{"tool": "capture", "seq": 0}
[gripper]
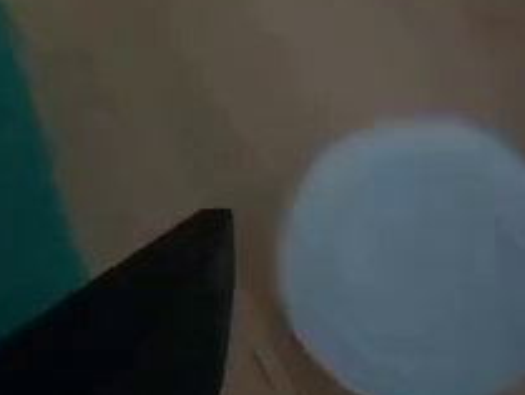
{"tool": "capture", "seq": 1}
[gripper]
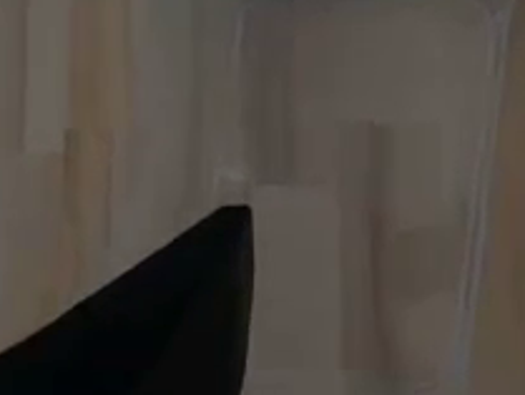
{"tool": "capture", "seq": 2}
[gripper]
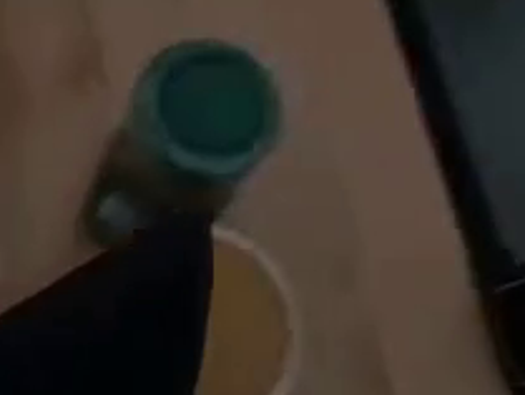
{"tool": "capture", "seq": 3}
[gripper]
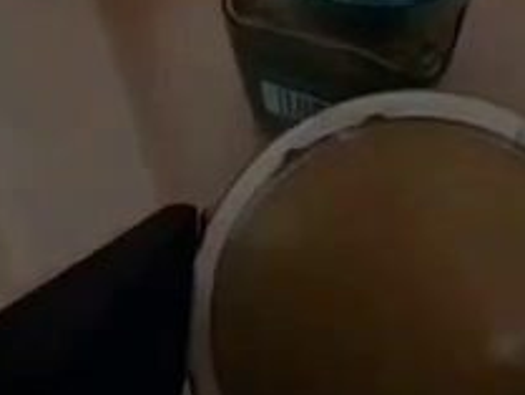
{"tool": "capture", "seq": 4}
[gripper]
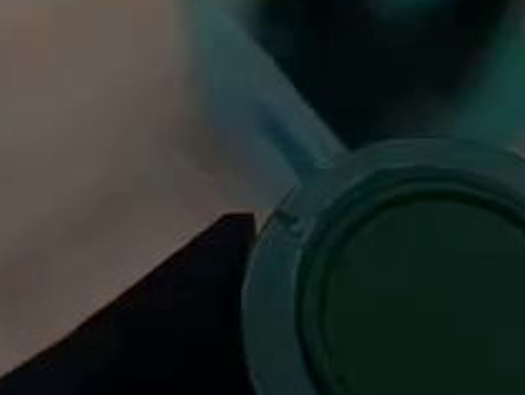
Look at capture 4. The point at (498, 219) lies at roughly nine centimetres from the camera.
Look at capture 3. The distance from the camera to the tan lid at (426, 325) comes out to nine centimetres.
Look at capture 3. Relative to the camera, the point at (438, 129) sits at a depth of ten centimetres.
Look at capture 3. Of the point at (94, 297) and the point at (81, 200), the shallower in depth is the point at (94, 297).
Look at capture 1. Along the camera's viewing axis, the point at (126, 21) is forty-one centimetres out.
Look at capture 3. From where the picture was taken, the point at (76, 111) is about twenty-three centimetres away.
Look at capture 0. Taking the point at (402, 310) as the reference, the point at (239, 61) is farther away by thirteen centimetres.
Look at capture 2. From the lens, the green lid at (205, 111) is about twenty-five centimetres away.
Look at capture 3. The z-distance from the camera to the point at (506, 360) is nine centimetres.
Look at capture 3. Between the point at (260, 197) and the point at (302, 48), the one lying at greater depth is the point at (302, 48).
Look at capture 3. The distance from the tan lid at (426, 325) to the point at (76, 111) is sixteen centimetres.
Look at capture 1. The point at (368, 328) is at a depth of thirty-seven centimetres.
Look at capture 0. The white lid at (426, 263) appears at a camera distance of twelve centimetres.
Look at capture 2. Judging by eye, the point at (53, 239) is thirty-three centimetres from the camera.
